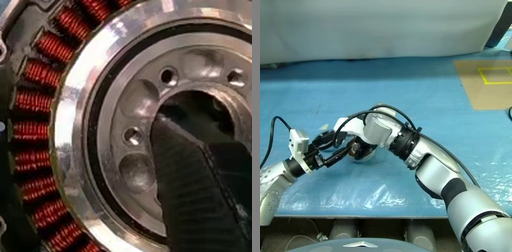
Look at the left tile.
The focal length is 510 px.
**Question:** Taking depth into account, what's the distance between the spot at pixel [243, 250] and the spot at pixel [145, 104]?
**Answer:** It comes to 1.6 inches.

**Question:** Compute the norm of the vector from the spot at pixel [160, 63] to the spot at pixel [169, 90].
**Answer:** Straight line: 0.2 inches.

**Question:** I'd like to know the distance between the spot at pixel [232, 142] and the spot at pixel [137, 248].
**Answer:** Roughly 1.3 inches.

**Question:** From the camera's point of view, is the spot at pixel [243, 250] or the spot at pixel [137, 248] farther away?
**Answer:** The farther one is the spot at pixel [137, 248].

**Question:** How far into the scene is the spot at pixel [160, 63], counting from the camera?
**Answer:** 4.0 inches, roughly.

